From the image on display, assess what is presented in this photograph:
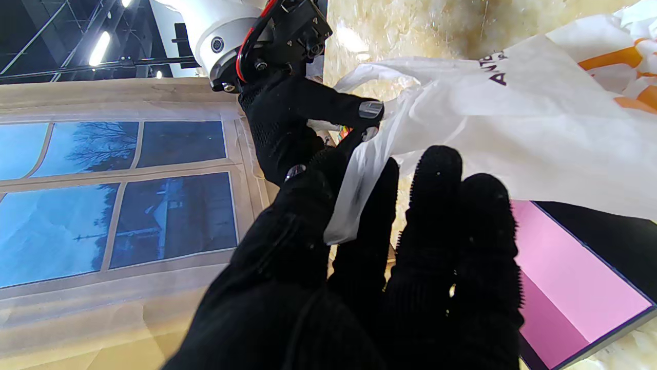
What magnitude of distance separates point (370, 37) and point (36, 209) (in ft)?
2.433

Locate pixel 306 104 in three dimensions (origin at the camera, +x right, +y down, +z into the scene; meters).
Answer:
(-0.014, -0.062, 0.204)

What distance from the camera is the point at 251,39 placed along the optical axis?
21.9 cm

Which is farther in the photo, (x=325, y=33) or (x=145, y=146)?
(x=145, y=146)

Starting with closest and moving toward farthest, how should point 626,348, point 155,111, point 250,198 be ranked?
point 626,348, point 250,198, point 155,111

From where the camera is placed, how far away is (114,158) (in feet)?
2.348

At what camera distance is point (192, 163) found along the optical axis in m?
0.719

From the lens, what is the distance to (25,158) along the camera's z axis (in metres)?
0.664

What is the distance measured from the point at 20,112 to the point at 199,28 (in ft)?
3.095

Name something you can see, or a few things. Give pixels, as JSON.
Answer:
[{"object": "white plastic bag", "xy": [514, 103]}]

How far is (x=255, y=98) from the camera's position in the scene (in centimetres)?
23.2

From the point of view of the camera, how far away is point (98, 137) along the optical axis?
76.6 cm

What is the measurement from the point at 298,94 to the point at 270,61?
5.9 centimetres

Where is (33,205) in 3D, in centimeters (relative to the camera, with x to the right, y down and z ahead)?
(-58.3, 3.1, 54.8)

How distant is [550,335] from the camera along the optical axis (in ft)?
0.832

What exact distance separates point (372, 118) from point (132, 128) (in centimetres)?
87.6

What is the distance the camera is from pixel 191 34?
0.237 m

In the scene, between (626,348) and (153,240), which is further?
(153,240)
